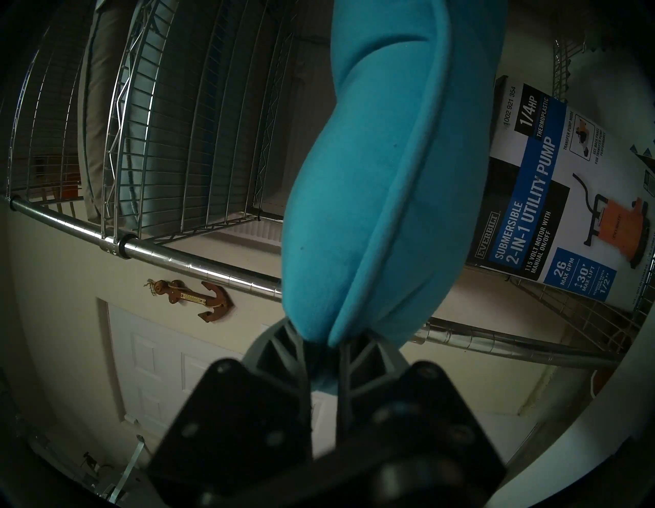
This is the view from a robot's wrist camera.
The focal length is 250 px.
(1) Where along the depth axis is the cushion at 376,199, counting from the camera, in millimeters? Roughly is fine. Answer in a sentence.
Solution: The estimated depth of the cushion at 376,199 from the camera is 88 mm.
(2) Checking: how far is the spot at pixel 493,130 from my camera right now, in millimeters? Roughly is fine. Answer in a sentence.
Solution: From the lens, the spot at pixel 493,130 is about 226 mm away.
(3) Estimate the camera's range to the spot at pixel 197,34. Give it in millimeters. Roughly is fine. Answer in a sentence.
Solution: The spot at pixel 197,34 appears at a camera distance of 307 mm.
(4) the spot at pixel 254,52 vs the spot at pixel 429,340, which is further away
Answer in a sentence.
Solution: From the camera's viewpoint, the farther of the spot at pixel 254,52 and the spot at pixel 429,340 is the spot at pixel 254,52.
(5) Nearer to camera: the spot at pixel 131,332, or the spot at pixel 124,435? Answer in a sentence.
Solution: Between the spot at pixel 131,332 and the spot at pixel 124,435, the lens is nearest to the spot at pixel 131,332.
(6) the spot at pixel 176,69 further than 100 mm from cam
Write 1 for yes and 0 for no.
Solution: 1
